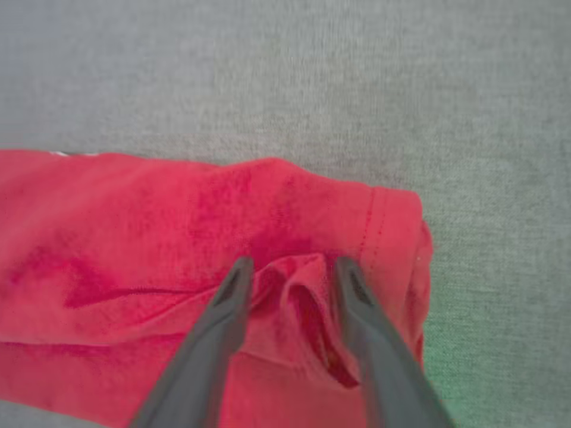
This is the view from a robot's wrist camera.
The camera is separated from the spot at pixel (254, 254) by 4 inches.
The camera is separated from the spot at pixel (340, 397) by 4 inches.
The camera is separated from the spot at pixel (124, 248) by 5 inches.
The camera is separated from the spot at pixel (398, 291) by 4 inches.
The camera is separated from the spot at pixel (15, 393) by 6 inches.
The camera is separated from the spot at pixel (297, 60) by 6 inches.
